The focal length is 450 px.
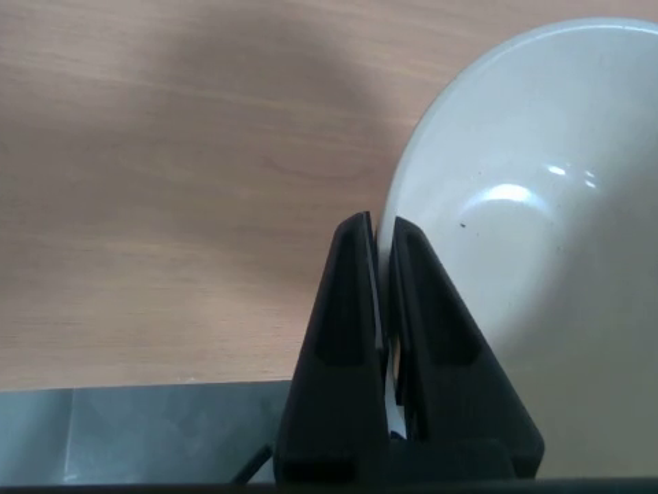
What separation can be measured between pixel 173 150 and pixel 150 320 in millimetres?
90

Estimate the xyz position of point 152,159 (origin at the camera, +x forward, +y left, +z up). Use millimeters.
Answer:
(239, 93, 46)

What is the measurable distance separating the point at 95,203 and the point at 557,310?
0.224 m

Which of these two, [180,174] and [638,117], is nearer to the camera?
[638,117]

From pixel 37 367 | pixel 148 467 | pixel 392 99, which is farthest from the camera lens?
pixel 148 467

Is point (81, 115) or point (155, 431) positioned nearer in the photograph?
point (81, 115)

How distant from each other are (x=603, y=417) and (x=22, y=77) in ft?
1.007

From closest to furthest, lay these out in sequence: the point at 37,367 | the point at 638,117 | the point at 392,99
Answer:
the point at 638,117 < the point at 37,367 < the point at 392,99

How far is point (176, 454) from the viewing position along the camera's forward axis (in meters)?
0.910

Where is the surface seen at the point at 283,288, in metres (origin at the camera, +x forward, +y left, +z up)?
(0.243, 0.024, -0.023)

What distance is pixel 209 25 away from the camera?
0.263 meters

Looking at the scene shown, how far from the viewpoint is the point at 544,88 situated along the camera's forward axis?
0.150 meters

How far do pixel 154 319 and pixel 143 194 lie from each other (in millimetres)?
65

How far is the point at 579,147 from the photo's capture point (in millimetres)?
171

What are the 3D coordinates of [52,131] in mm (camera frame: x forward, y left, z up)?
(229, 139, 58)

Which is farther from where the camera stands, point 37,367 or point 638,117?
point 37,367

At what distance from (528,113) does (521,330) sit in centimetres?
8.8

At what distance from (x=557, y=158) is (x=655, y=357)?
8.8cm

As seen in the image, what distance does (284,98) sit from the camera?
0.267 meters

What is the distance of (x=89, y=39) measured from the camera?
0.792 feet

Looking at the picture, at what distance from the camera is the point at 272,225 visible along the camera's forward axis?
0.249 meters

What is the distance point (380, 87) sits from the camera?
287 millimetres

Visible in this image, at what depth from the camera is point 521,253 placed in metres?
0.185
